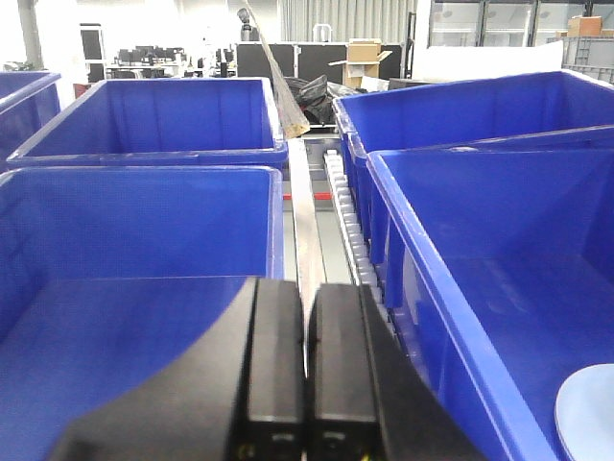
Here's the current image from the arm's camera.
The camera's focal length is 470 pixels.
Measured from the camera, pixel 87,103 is 0.883 m away.
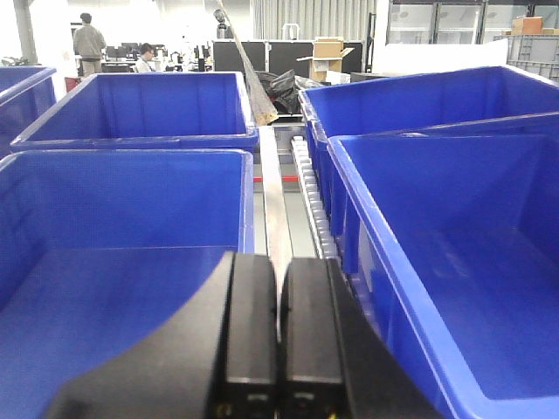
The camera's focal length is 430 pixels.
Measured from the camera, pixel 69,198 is 0.616 m away.
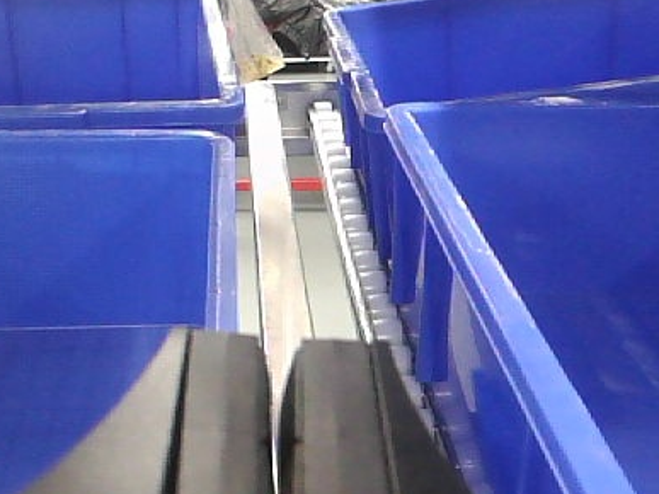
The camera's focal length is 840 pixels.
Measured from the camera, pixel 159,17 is 1.009 m away.
